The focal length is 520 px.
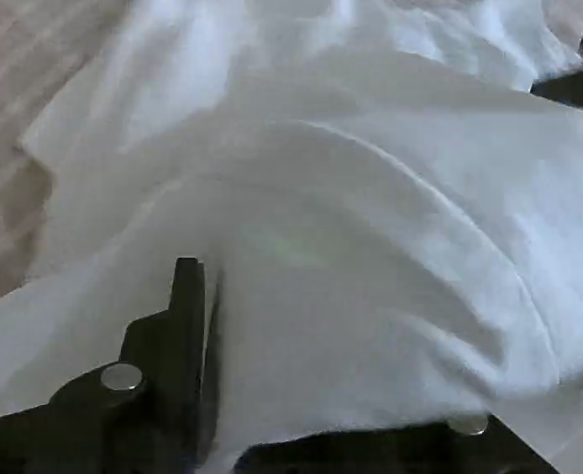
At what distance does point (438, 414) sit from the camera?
0.076m

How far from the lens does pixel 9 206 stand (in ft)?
0.862

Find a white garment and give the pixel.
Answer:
(332, 174)

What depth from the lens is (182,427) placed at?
0.077m

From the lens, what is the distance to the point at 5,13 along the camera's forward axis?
31.2 cm

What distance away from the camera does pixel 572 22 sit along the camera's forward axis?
261mm

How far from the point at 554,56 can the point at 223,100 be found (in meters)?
0.191

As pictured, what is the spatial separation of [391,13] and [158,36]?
13.8cm

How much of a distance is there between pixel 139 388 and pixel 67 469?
0.020 metres

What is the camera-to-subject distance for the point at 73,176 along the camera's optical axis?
25.6 cm

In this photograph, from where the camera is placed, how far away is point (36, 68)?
291 millimetres

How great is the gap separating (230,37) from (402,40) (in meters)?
0.097

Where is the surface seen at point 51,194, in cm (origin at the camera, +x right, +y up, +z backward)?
(-13.0, 2.0, -25.9)

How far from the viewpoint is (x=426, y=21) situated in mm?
265

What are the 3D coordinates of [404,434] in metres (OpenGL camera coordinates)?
(0.019, -0.032, -0.078)
